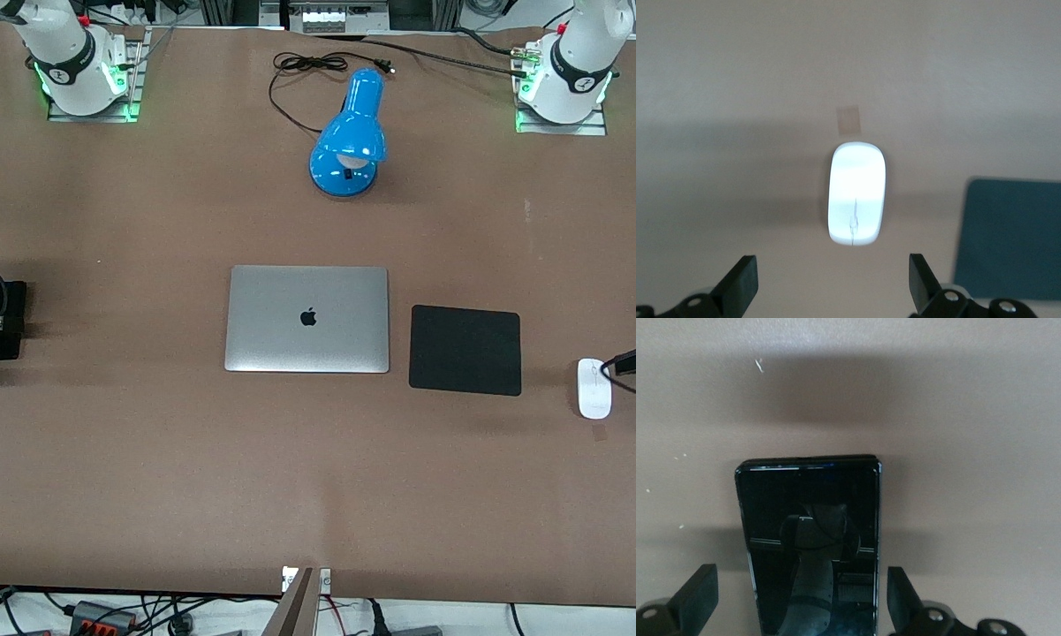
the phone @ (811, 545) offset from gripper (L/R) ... Right 0.004 m.
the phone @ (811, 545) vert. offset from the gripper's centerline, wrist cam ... Up 0.021 m.
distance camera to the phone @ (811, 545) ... 0.150 m.
